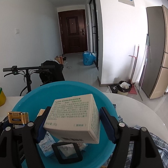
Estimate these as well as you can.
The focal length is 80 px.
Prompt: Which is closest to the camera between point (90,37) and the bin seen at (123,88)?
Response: Pretty sure it's the bin seen at (123,88).

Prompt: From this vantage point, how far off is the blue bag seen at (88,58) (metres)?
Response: The camera is 2.505 m from the blue bag seen at (88,58).

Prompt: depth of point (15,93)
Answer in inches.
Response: The camera is 33.2 in from point (15,93).

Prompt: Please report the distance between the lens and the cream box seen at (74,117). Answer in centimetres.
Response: 7.1 cm from the camera.

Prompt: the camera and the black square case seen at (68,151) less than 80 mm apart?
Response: no

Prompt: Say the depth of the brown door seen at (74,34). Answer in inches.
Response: Estimated at 134.2 in.

